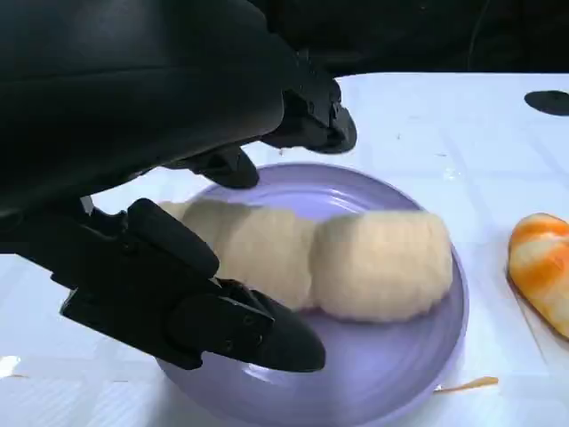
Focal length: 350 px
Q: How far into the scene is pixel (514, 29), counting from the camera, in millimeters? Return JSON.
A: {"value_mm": 597}
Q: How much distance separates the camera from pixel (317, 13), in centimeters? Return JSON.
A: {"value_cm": 66.3}
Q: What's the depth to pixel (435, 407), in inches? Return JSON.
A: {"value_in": 7.1}
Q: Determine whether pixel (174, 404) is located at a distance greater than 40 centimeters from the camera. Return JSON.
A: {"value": false}
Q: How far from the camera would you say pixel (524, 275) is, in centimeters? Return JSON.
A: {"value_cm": 21.3}
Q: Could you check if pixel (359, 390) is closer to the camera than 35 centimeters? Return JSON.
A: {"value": true}
